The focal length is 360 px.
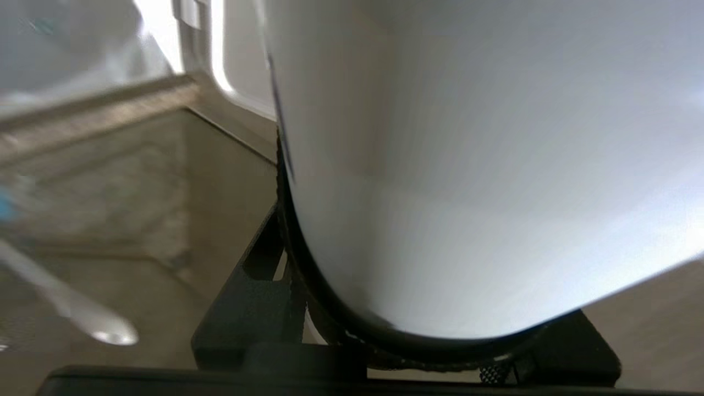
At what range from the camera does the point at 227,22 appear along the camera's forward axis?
24.7cm
